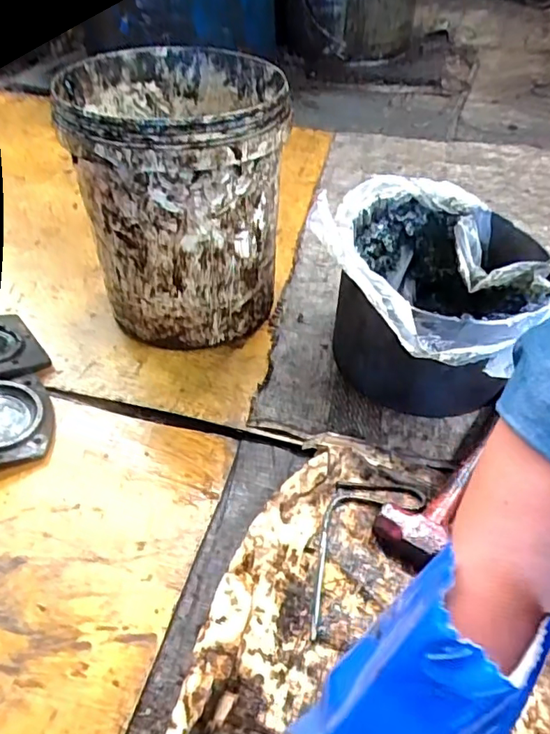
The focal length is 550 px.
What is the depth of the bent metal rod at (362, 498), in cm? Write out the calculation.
Opposite edges: (423, 495), (310, 640)
Physical size ~ 20.2 cm
Size in the image = sqrt((423 - 310)**2 + (640 - 495)**2) = 184 px
Distance = focal length * physical size / size in the image = 550 * 20.2 / 184 = 60.4 cm
